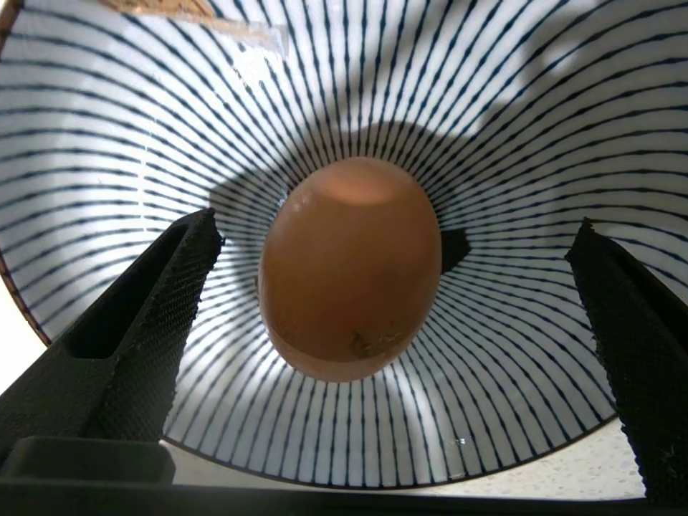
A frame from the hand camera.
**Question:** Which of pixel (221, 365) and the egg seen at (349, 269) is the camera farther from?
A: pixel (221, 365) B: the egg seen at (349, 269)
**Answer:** A

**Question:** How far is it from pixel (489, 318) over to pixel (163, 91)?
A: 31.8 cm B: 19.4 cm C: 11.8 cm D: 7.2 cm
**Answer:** C

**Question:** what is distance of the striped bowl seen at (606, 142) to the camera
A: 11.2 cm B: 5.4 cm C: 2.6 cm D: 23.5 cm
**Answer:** A

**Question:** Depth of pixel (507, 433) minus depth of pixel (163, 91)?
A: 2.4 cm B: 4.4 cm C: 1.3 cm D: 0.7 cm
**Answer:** B

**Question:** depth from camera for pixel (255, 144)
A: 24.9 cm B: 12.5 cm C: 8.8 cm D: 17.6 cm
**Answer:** B

